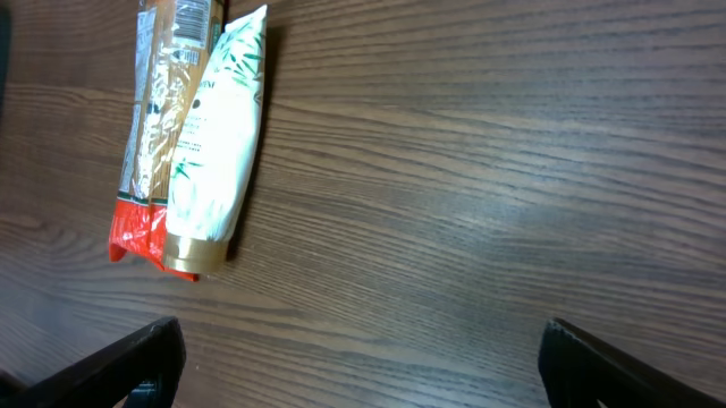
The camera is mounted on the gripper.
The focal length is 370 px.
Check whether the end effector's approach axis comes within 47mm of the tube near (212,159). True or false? False.
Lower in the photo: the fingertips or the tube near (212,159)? The fingertips.
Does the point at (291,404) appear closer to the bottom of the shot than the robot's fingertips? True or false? True.
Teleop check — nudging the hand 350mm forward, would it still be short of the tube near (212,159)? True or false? False.
